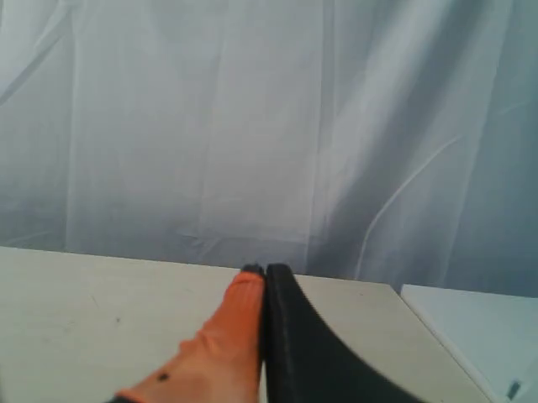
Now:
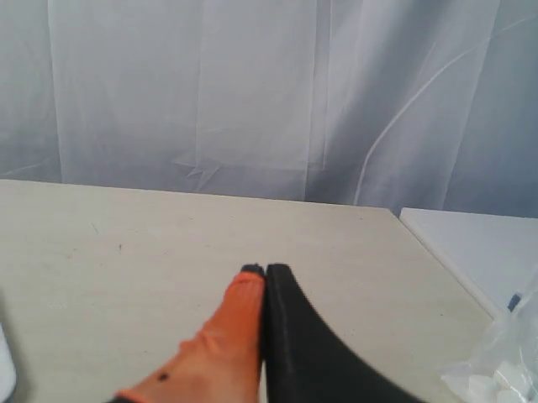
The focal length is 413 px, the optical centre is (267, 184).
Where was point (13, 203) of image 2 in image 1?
[17, 272]
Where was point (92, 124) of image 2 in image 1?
[100, 194]
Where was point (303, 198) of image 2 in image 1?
[304, 272]
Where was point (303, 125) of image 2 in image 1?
[304, 199]
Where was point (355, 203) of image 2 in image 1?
[355, 278]
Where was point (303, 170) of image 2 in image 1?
[305, 244]
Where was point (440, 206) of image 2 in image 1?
[441, 284]
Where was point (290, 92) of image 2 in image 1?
[292, 168]
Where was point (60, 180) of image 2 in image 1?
[64, 248]
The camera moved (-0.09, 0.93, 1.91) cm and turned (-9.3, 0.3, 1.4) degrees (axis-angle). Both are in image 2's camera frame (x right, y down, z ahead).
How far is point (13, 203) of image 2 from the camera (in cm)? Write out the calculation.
Match in image 1: (17, 272)
Lens distortion: small
With the camera's turn undone = (17, 272) rotated by (9.3, -0.3, -1.4) degrees = (21, 210)
Shift in x = 21 - 13 = 8 px, too small to triangulate
Depth by eye: about 58.6 cm
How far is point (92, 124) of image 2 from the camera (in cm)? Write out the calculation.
Match in image 1: (100, 194)
Lens distortion: small
With the camera's turn undone = (100, 194) rotated by (9.3, -0.3, -1.4) degrees = (96, 131)
Shift in y = 131 - 124 = 7 px, too small to triangulate
Depth by eye: about 76.9 cm
